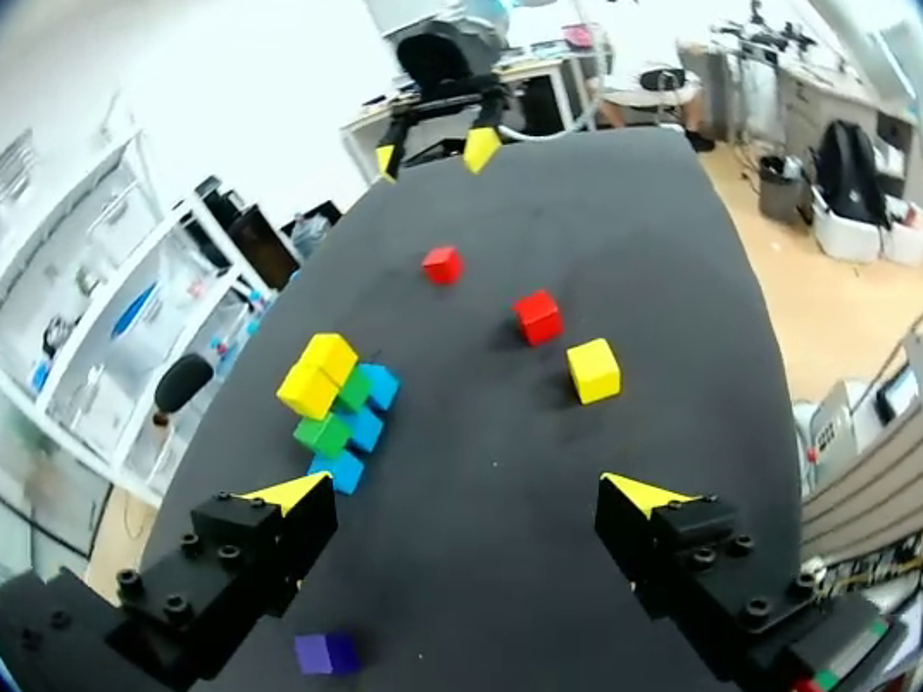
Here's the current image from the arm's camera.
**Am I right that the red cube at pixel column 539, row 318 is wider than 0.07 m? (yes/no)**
no

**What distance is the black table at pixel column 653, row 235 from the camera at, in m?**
0.347 m

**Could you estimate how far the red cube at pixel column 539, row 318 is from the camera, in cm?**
29.1 cm

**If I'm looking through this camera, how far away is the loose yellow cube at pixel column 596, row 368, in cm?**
23.9 cm

